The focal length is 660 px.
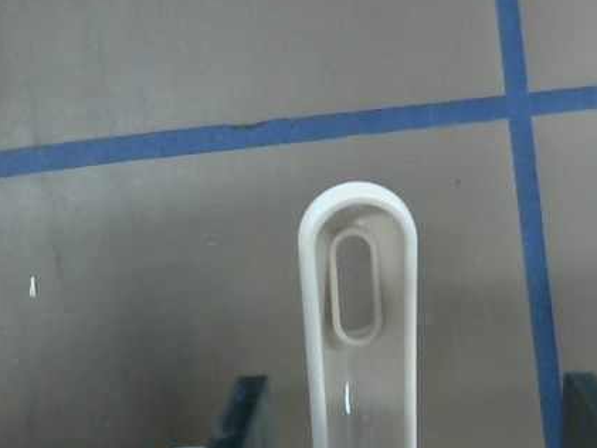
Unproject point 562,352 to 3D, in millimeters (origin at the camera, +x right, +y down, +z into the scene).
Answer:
(111, 54, 270)

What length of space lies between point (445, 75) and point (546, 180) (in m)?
0.061

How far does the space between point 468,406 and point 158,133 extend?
16.7 cm

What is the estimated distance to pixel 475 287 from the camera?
10.56 inches

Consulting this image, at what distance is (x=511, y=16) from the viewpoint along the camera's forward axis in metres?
0.266

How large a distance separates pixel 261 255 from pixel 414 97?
8.9 centimetres

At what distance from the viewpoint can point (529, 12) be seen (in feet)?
0.872

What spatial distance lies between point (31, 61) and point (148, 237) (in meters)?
0.079

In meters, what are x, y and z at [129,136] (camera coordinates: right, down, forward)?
(-0.064, -0.034, 0.264)

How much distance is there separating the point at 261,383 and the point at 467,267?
0.144m

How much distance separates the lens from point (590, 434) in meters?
0.124

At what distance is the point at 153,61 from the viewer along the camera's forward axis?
0.866 ft

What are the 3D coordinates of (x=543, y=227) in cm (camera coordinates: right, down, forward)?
(10.2, 0.1, 26.8)

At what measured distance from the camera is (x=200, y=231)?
0.872ft

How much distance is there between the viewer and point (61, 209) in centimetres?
26.5

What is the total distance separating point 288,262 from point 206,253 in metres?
0.032

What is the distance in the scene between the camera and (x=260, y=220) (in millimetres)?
266

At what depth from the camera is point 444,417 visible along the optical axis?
269mm
